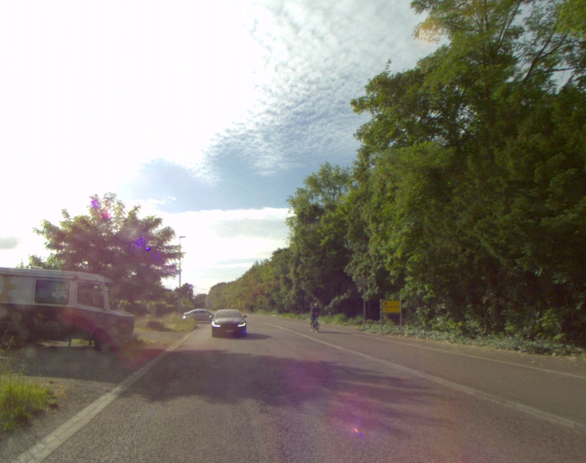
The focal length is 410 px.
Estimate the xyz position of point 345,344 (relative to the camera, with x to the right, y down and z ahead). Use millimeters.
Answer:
(2097, 4773, 17309)

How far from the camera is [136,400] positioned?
6.76m

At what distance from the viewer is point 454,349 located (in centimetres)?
1486

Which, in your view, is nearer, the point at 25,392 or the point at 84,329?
the point at 25,392

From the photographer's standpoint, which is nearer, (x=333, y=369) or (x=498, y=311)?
(x=333, y=369)

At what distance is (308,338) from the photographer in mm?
21040

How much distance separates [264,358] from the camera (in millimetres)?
13022

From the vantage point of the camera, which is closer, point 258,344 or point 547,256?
point 547,256

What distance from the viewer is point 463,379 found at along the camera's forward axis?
913 cm

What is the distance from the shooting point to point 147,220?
15.1m

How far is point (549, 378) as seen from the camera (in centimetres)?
921

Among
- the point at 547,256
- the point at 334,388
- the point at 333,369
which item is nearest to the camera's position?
the point at 334,388

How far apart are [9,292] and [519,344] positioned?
1564cm

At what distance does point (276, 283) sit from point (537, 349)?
51.4m

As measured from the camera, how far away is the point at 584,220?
9975mm

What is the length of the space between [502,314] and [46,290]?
642 inches

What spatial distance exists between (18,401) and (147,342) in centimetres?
1214

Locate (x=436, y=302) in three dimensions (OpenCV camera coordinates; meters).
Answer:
(6.59, 3.50, 20.67)

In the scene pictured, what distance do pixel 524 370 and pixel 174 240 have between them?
1213 cm

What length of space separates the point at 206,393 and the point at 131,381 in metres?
2.40

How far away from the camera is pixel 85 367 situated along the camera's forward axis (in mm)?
9425

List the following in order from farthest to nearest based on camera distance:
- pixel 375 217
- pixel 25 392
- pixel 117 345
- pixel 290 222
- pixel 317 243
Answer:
pixel 290 222, pixel 317 243, pixel 375 217, pixel 117 345, pixel 25 392

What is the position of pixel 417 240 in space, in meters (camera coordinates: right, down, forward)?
(4.55, 0.48, 17.05)
